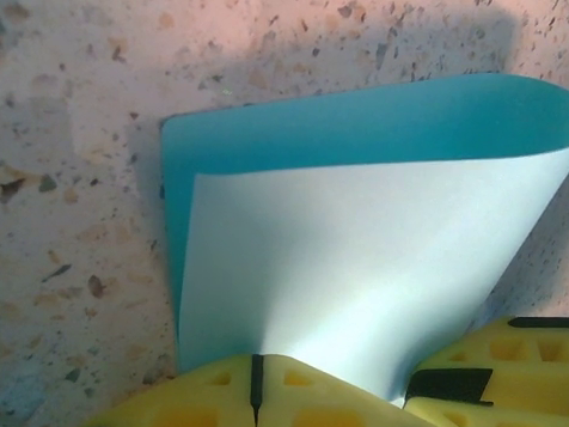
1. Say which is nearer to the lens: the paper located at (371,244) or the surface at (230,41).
surface at (230,41)
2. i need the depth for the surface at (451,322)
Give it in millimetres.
136
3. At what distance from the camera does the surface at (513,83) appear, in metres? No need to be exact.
0.11
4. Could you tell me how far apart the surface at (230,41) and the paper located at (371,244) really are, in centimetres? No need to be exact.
5
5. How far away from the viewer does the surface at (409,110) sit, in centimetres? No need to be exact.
9
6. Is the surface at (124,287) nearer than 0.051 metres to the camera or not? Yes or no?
No.
